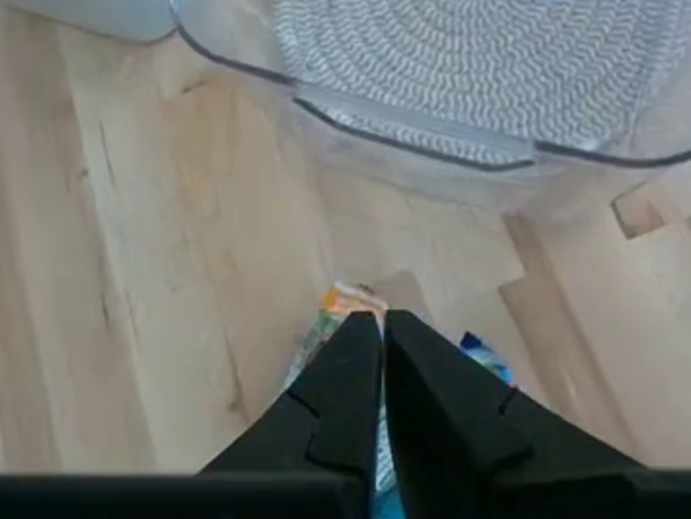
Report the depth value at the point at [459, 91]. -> About 11.2 inches from the camera.
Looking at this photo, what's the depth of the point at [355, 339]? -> 3.7 inches from the camera.
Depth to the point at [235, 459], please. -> The depth is 2.4 inches.
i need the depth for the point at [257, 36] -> It's 12.3 inches away.
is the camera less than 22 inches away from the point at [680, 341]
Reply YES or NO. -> YES
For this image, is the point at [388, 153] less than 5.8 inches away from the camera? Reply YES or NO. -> NO
